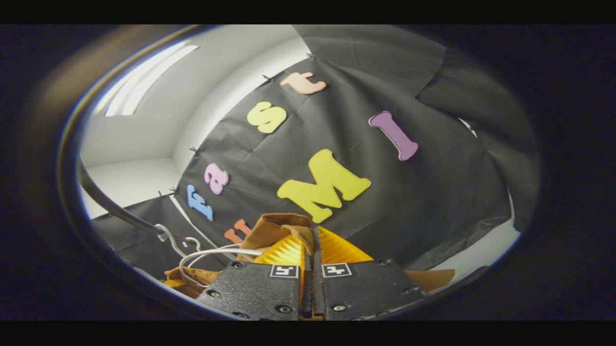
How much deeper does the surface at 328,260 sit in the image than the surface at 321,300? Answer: 1.5 inches
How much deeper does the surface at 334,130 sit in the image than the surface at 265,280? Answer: 27.3 inches
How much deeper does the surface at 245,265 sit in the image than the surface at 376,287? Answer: 0.8 inches
